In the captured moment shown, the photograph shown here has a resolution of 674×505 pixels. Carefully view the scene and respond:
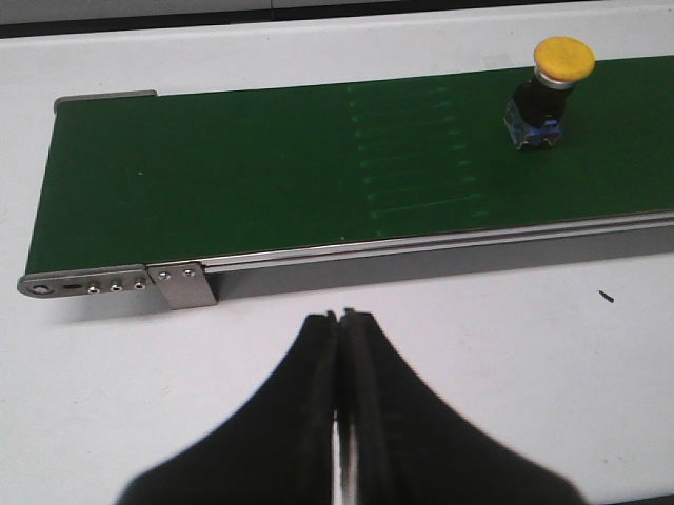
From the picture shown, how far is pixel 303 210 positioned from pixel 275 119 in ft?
0.286

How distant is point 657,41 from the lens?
0.558m

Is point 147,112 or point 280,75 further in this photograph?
point 280,75

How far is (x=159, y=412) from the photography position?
357mm

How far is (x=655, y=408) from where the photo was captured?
36.3 cm

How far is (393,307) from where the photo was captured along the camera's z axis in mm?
400

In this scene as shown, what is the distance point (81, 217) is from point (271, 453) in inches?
13.24

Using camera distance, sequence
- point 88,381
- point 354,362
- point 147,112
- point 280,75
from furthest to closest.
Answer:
point 280,75 → point 147,112 → point 88,381 → point 354,362

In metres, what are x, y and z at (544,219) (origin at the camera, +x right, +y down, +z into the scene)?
(0.143, -0.007, 0.357)

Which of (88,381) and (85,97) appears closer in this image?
(88,381)

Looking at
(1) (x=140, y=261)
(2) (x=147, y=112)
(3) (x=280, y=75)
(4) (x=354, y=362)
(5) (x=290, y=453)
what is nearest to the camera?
(5) (x=290, y=453)

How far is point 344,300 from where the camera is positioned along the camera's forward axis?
40.2 centimetres

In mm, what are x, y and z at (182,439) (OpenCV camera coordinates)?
(-104, 141, 349)

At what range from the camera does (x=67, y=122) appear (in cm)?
39.4

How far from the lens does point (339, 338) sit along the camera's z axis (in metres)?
0.113

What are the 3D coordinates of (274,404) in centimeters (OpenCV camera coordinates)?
(-1.0, 2.6, 7.8)

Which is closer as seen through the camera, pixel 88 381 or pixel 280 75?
pixel 88 381

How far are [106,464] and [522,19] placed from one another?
57.1 cm

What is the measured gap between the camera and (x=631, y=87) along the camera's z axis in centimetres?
42.1

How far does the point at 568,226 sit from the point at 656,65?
187 millimetres

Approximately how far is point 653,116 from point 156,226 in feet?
1.256

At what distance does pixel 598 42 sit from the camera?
554 millimetres

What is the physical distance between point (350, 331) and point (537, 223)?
285mm
